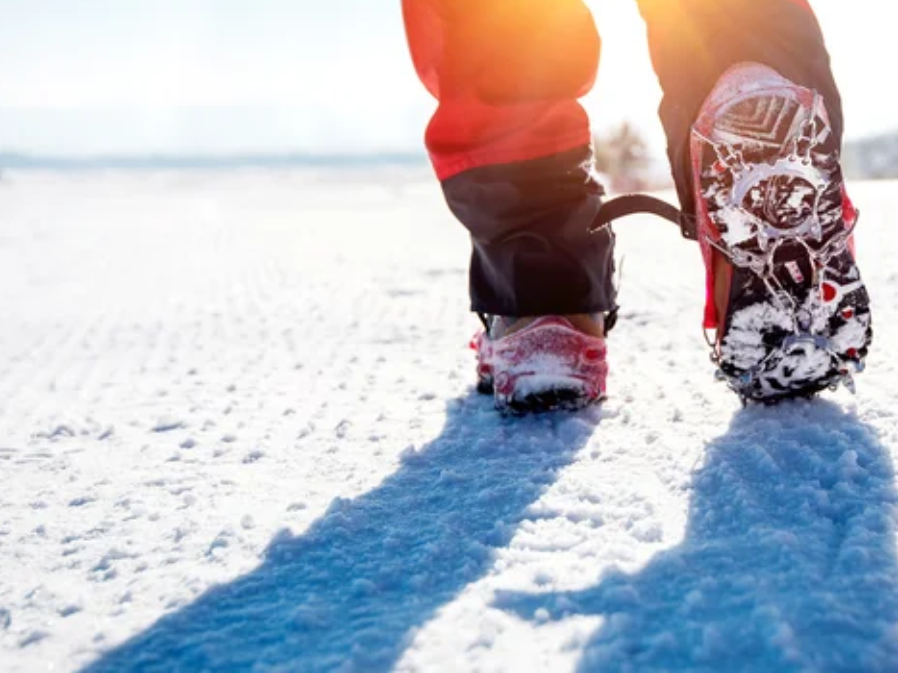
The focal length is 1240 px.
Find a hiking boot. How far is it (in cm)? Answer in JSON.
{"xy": [775, 241], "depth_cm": 97.3}
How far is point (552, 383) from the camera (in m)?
1.11
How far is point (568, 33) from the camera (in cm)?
117.3
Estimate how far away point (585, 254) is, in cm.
116.3
